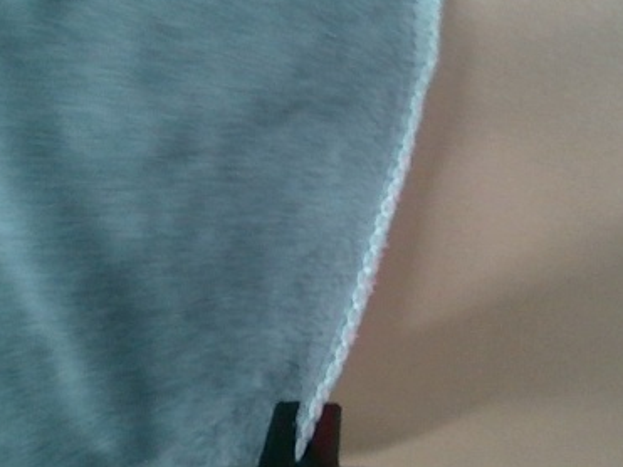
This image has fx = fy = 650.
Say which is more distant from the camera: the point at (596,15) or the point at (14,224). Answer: The point at (14,224).
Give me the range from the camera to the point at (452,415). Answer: About 179 mm.
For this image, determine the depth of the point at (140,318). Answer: About 182 mm.
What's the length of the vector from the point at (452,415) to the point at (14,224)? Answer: About 129 mm.
